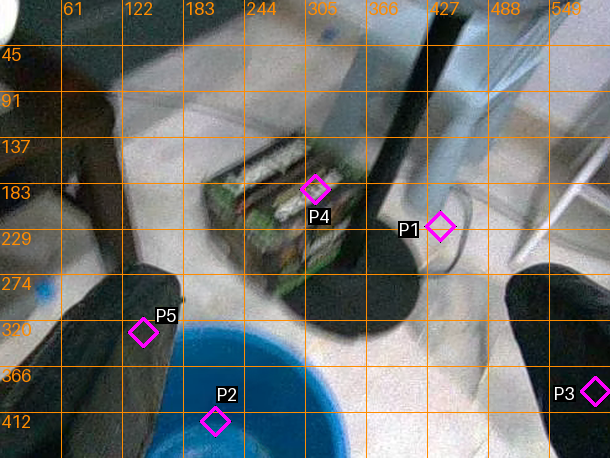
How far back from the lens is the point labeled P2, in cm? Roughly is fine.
68

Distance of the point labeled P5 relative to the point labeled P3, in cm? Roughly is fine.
7

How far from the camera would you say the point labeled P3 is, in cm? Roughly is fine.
7

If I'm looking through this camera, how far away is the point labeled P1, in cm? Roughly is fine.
101

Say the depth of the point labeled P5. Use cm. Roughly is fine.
8

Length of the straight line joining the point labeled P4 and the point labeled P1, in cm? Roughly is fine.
33

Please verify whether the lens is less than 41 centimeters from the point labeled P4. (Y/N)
N.

